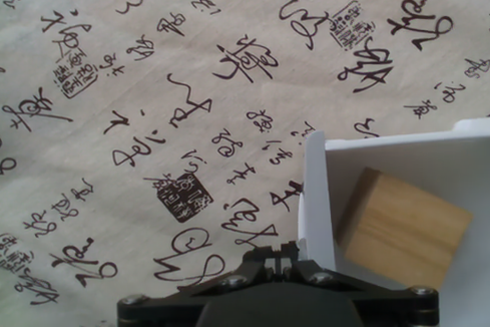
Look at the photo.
Input: how far away is the block from the camera in this shot
Answer in a sentence.
Output: The distance from the camera to the block comes out to 274 mm.
Input: Edge to edge, how wide is the block? Answer in a sentence.
Output: The width of the block is 68 mm.
